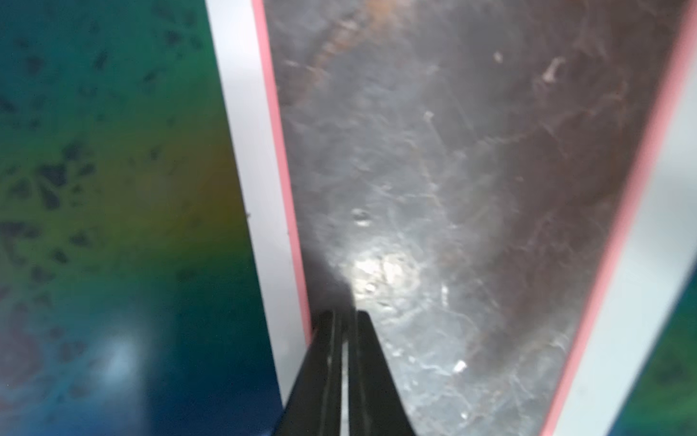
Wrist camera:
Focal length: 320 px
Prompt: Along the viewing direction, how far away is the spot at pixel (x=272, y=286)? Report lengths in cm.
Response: 8.5 cm

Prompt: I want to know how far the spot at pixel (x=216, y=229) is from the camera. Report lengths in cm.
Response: 7.8 cm

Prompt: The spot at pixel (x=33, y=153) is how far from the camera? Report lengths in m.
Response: 0.064 m

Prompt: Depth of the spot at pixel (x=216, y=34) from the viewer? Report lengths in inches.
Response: 2.7 in

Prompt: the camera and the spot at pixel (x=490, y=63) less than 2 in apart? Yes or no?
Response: No

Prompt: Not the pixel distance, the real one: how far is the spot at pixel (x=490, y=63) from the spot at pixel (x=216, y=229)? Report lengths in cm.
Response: 8.9 cm

